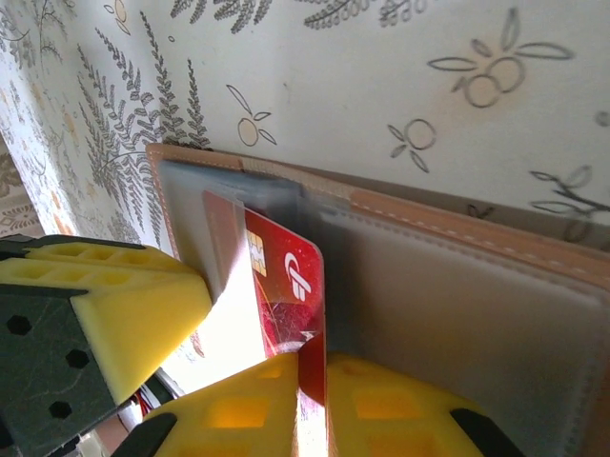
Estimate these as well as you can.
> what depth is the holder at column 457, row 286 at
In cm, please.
That's 7.0cm.
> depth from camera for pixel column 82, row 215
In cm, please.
Pixel column 82, row 215 sits about 29.8cm away.
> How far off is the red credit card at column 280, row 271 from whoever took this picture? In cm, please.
Roughly 8.9cm.
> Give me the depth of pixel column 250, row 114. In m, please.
Its depth is about 0.099m.
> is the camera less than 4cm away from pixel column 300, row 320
nope
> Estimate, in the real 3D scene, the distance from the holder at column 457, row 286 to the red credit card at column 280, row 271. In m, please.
It comes to 0.040m.
